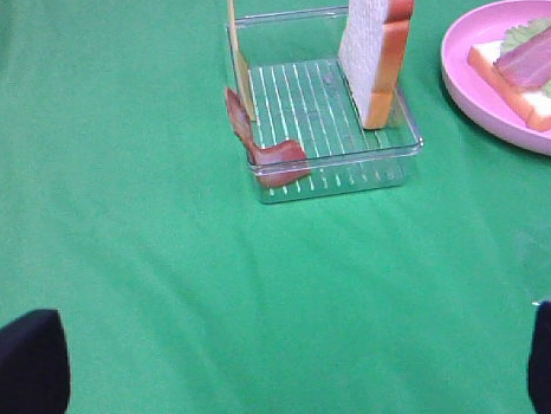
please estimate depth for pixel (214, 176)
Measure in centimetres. Around 48.7 cm
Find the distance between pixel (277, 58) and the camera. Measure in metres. Around 0.577 m
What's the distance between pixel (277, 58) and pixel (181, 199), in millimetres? Around 191 mm
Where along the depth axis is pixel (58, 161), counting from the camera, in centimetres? Around 50.4 cm
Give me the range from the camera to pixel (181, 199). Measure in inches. Around 18.6 in
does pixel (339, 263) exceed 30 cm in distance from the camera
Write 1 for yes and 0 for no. 1
